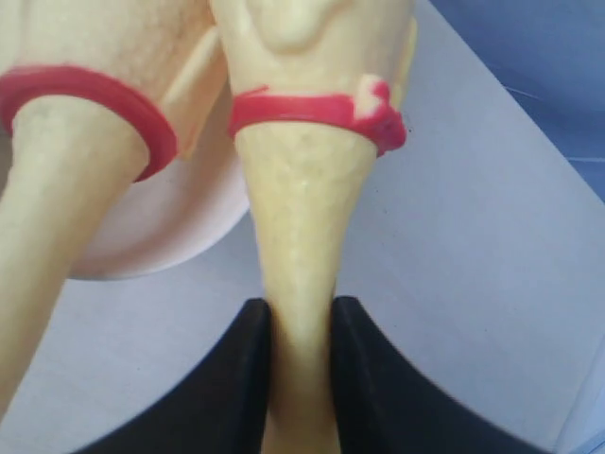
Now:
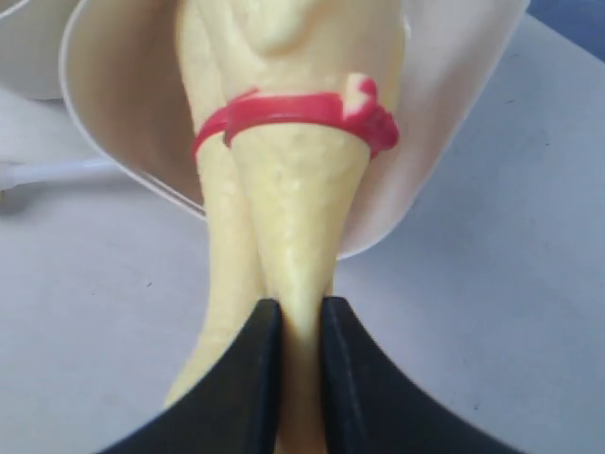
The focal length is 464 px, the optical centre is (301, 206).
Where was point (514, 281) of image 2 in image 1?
[359, 271]
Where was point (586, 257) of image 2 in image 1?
[428, 251]
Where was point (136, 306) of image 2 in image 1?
out of view
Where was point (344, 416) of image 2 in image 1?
on the gripper
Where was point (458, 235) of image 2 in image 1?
hidden
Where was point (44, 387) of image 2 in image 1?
out of view
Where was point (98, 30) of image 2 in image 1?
out of view
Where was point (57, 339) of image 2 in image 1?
out of view
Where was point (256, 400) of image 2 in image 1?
on the gripper
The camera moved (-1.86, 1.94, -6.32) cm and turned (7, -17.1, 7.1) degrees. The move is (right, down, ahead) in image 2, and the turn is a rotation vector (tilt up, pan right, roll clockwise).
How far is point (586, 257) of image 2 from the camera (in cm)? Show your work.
Same point in image 1: (428, 251)
Lens distortion: small
Without the rotation = (428, 251) rotated by (-7, 17.1, -7.1) degrees = (609, 292)
Shift in y = 292 - 257 = 35 px
Pixels from centre = 292 - 206 = 86 px
Depth = (focal length * move down - pixels from centre * move ahead) / shift = (464 * 1.94 - 86 * (-6.32)) / 35 = (900.16 - (-543.52)) / 35 = 1443.68 / 35 = 41.2 cm
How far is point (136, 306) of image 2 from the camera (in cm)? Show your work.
Same point in image 1: out of view, so can't triangulate
Depth ≈ 34.0 cm
